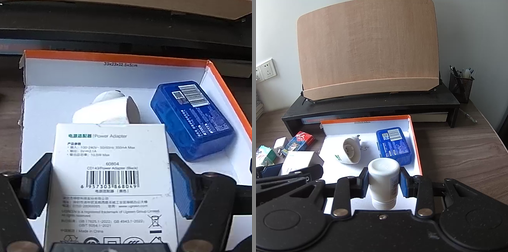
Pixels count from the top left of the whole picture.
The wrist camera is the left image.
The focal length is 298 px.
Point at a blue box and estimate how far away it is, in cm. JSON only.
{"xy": [193, 125], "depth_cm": 29.2}
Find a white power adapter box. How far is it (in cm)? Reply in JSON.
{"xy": [111, 179], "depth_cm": 13.1}
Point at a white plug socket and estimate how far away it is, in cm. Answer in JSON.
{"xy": [109, 109], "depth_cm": 25.7}
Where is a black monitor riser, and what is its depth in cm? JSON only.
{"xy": [97, 43], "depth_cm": 33.8}
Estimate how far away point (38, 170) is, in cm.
12.0
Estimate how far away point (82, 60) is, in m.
0.33
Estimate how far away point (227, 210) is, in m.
0.08
